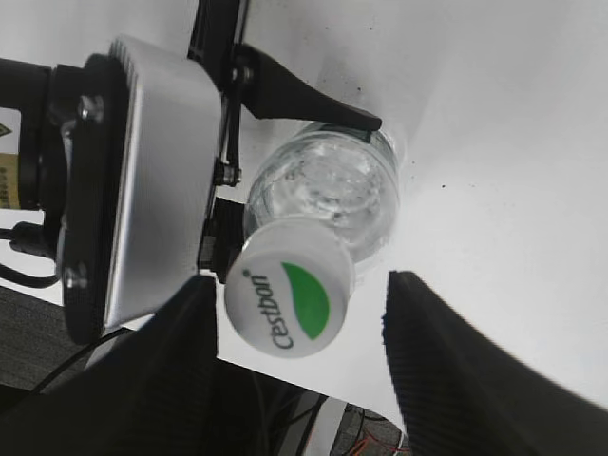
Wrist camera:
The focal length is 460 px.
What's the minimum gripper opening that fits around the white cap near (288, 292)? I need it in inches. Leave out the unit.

1.1

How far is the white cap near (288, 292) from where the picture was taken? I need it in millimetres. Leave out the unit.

111

